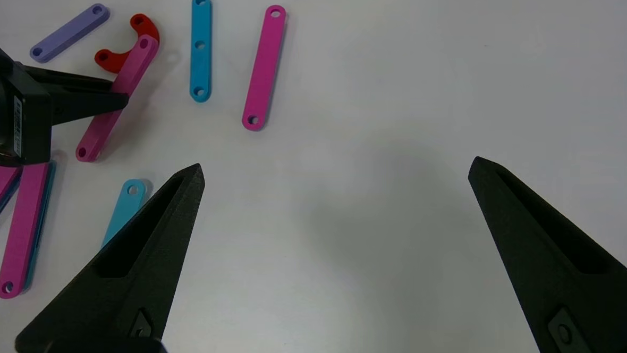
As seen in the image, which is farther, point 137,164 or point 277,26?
point 277,26

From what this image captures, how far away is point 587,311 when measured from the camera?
68 millimetres

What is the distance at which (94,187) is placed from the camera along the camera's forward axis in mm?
308

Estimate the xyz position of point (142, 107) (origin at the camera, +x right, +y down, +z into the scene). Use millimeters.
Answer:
(-163, -65, 329)

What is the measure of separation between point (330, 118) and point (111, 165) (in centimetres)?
20.4

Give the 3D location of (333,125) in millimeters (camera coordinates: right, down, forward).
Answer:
(19, -46, 317)

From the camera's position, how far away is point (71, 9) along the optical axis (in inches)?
14.37

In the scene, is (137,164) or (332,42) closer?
(137,164)

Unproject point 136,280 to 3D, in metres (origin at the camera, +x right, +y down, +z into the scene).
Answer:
(-0.039, 0.023, 0.074)

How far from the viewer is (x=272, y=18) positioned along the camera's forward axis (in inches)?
13.24

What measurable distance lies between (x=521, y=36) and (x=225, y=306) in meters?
0.367

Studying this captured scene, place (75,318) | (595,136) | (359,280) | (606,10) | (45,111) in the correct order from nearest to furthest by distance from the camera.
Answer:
(75,318) → (45,111) → (359,280) → (595,136) → (606,10)

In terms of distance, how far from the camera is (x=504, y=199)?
0.322 feet

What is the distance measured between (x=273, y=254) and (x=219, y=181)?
0.081 meters

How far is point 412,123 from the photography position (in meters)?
0.315

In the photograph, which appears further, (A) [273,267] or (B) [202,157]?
(B) [202,157]

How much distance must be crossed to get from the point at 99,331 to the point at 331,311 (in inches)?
9.02

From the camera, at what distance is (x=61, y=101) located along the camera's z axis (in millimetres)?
244

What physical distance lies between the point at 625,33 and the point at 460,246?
0.267 m

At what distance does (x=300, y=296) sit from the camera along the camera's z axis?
0.275 m

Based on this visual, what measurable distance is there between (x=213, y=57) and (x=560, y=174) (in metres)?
0.334

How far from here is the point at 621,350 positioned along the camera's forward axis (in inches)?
2.51

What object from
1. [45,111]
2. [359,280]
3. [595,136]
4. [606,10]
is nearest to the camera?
[45,111]
